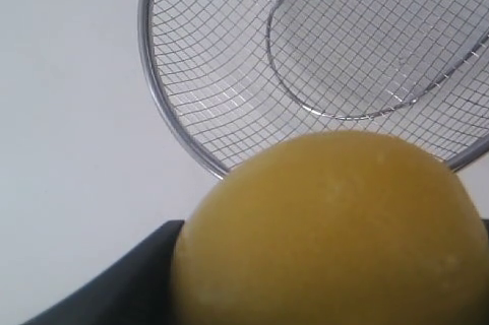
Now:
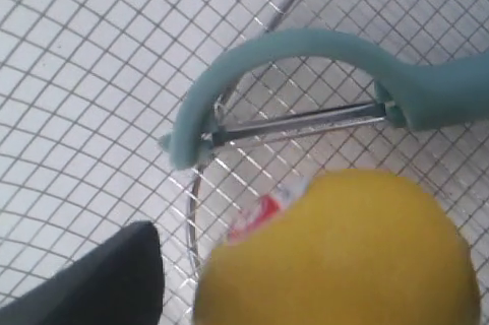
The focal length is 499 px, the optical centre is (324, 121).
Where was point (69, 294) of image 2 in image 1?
on the gripper
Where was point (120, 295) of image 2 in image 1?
on the gripper
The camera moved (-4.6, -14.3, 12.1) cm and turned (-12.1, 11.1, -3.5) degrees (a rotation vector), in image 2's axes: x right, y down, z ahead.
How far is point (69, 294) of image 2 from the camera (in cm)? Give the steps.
Same point in image 1: it moves with the camera, so can't triangulate
Depth ≈ 8.3 cm
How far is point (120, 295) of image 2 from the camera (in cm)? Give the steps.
Same point in image 1: it moves with the camera, so can't triangulate
Depth ≈ 9.7 cm
